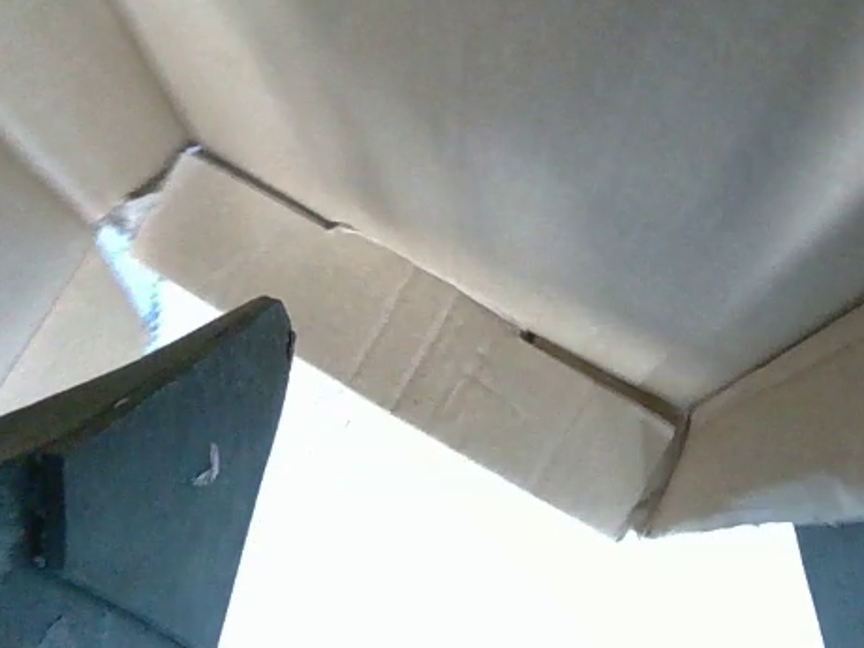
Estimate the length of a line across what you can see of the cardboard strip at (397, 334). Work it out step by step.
Actual size ≈ 13.5 cm
Edge pixels: (162, 193), (647, 484)
Size in the image = √((647 − 162)² + (484 − 193)²) = 566 px
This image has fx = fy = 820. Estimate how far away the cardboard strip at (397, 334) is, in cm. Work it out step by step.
Distance from the camera = focal length × actual size / size in the image = 820 × 13.5 / 566 = 19.6 cm
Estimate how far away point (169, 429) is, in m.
0.101
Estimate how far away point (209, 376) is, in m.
0.113
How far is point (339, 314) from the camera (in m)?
0.194
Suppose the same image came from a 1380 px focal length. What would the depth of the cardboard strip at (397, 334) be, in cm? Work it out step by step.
Distance from the camera = focal length × actual size / size in the image = 1380 × 13.5 / 566 = 32.9 cm
